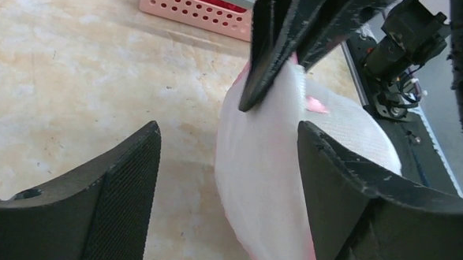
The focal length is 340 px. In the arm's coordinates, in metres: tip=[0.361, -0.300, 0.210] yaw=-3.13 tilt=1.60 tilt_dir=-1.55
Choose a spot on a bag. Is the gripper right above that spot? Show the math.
Bag: pixel (257, 172)
Spot straight below the gripper: (154, 255)
Error right in the image ≈ 0.026 m
Error up in the image ≈ 0.000 m
Image right, in the arm's axes = (cos(yaw), sin(yaw)) = (cos(-3.13), sin(-3.13)) = (-1.000, -0.012)
Image up, in the arm's axes = (-sin(yaw), cos(yaw)) = (0.012, -1.000)
Move = error right · image right + error up · image up = 0.026 · (-1.000, -0.012) + 0.000 · (0.012, -1.000) = (-0.026, 0.000) m
New position = tip + move = (0.361, -0.300) + (-0.026, 0.000) = (0.335, -0.300) m
Distance to move = √((-0.026)² + 0.000²) = 0.026 m
Lined up (within 0.02 m)? 0.026 ≥ 0.02, so no
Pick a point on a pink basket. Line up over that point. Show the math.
Pink basket: pixel (169, 2)
Spot straight below the gripper: (154, 255)
Error right in the image ≈ -0.030 m (measured parallel to the ground, though from here the point appears right of the landing spot)
Error up in the image ≈ 0.299 m
Image right, in the arm's axes = (cos(yaw), sin(yaw)) = (cos(-3.13), sin(-3.13)) = (-1.000, -0.012)
Image up, in the arm's axes = (-sin(yaw), cos(yaw)) = (0.012, -1.000)
Move = error right · image right + error up · image up = -0.030 · (-1.000, -0.012) + 0.299 · (0.012, -1.000) = (0.034, -0.299) m
New position = tip + move = (0.361, -0.300) + (0.034, -0.299) = (0.395, -0.599) m
Distance to move = √(0.034² + (-0.299)²) = 0.301 m
Lined up before the move (within 0.02 m)? 0.301 ≥ 0.02, so no
